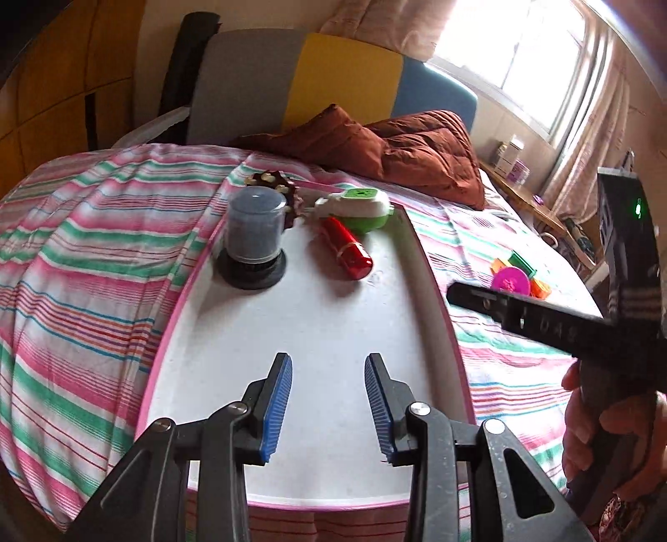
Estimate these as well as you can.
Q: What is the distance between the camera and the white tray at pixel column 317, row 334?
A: ~7 inches.
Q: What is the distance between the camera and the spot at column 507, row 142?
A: ~41 inches.
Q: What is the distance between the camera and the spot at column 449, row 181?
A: ~17 inches.
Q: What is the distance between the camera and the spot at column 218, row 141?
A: ~31 inches.
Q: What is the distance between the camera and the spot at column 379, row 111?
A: ~30 inches.
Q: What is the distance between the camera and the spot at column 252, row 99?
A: ~28 inches.
